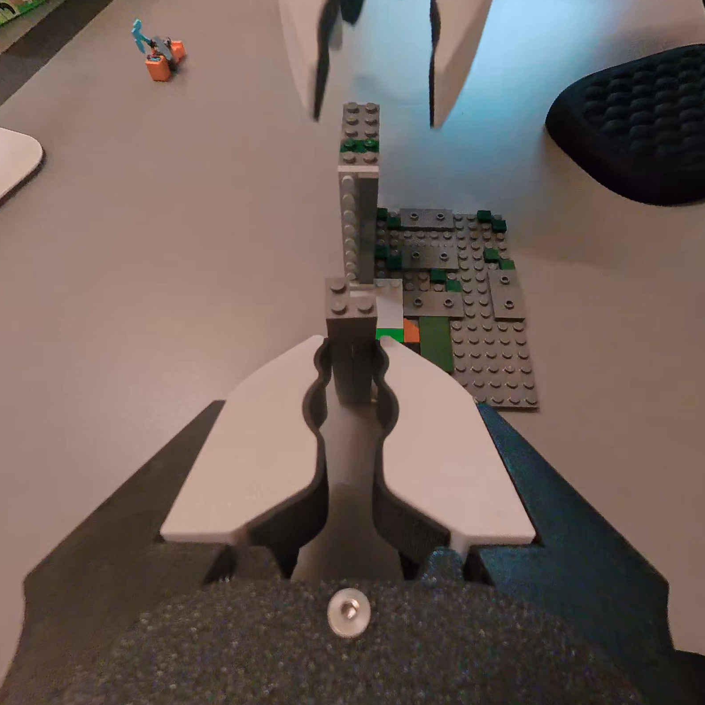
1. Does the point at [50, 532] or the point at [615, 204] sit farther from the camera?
the point at [615, 204]
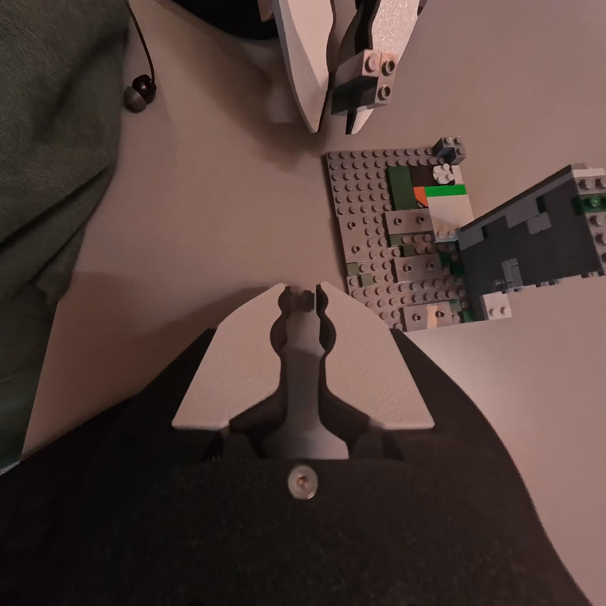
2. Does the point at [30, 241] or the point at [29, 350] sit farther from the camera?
the point at [29, 350]
